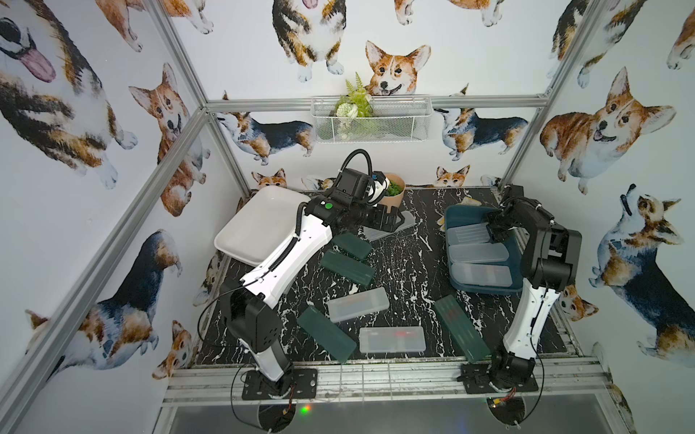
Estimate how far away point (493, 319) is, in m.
0.87
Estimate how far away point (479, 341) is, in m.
0.81
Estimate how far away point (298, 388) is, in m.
0.74
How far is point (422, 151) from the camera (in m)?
1.14
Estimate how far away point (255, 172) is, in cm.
120.1
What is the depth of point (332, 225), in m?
0.54
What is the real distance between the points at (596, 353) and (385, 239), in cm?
73.2
